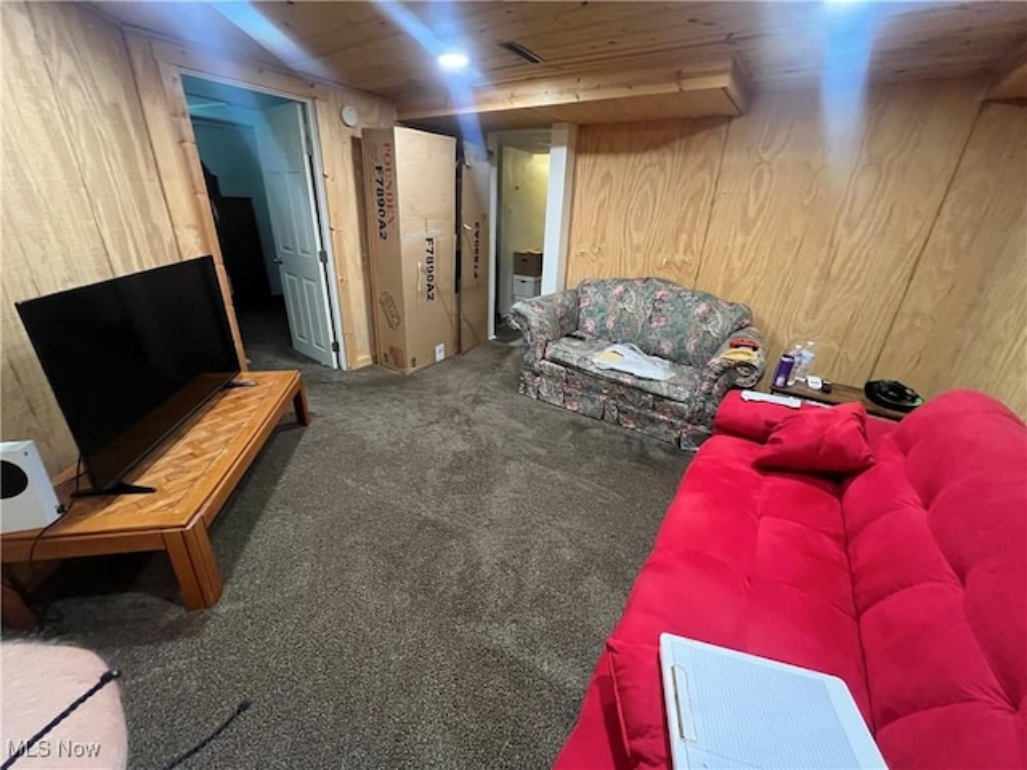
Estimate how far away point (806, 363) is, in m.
2.60
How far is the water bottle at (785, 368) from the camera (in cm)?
248.4
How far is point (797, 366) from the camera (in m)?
2.57
